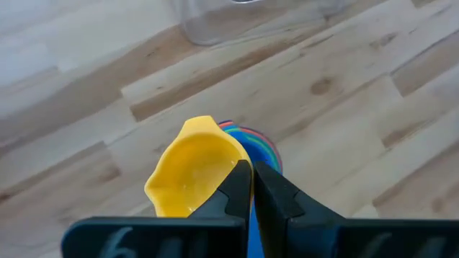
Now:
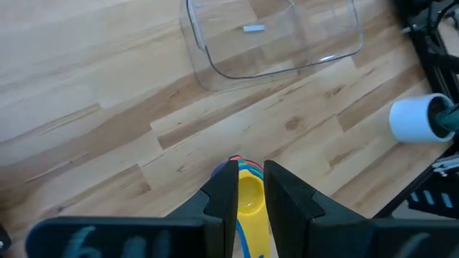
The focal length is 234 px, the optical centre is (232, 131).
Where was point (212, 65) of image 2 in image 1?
[201, 15]
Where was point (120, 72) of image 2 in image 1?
[85, 28]
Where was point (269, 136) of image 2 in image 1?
[288, 103]
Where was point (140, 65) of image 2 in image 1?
[109, 19]
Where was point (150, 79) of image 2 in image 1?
[121, 35]
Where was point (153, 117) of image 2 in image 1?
[125, 81]
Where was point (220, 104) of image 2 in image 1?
[215, 62]
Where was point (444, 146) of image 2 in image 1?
out of view
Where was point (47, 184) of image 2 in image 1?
out of view
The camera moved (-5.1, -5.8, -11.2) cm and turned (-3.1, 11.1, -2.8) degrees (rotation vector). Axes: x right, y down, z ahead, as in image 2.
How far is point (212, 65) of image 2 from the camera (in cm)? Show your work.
Match in image 1: (201, 15)
Lens distortion: small
Corrected for the turn = (201, 15) rotated by (3.1, -11.1, 2.8) degrees = (158, -10)
Parallax in y = -10 - 65 = -75 px
Pixels from centre = -10 - 131 = -141 px
Depth = (focal length × move down - pixels from centre × move ahead) / parallax = (234 × (-5.8) - (-141) × (-11.2)) / (-75) = (-1357.2 - 1579.2) / (-75) = -2936.4 / (-75) = 39.2 cm
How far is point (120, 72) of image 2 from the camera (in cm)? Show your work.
Match in image 1: (85, 28)
Lens distortion: small
Corrected for the turn = (85, 28) rotated by (3.1, -11.1, 2.8) degrees = (13, -16)
Parallax in x = 13 - 120 = -107 px
Pixels from centre = 13 - 232 = -219 px
Depth = (focal length × move right - pixels from centre × move ahead) / parallax = (234 × (-5.1) - (-219) × (-11.2)) / (-107) = (-1193.4 - 2452.8) / (-107) = -3646.2 / (-107) = 34.1 cm
